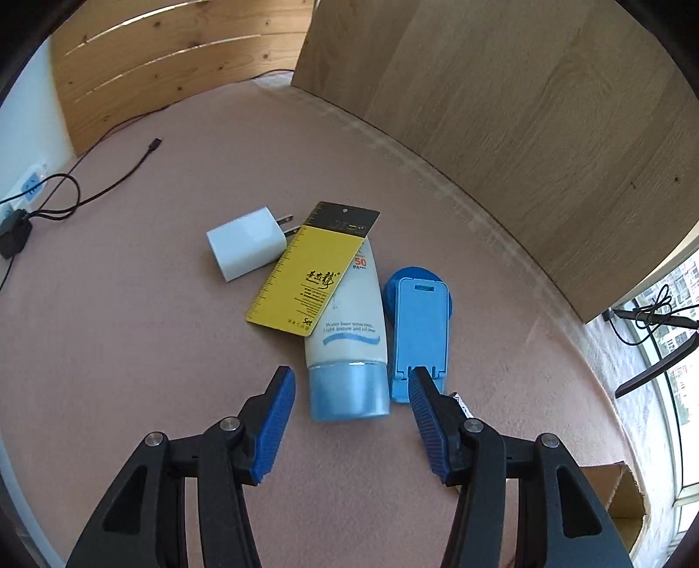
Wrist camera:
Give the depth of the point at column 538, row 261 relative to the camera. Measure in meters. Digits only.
0.243

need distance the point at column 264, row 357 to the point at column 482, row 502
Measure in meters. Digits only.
0.139

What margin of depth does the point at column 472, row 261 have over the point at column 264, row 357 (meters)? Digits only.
0.067

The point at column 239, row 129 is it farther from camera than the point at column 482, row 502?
Yes.

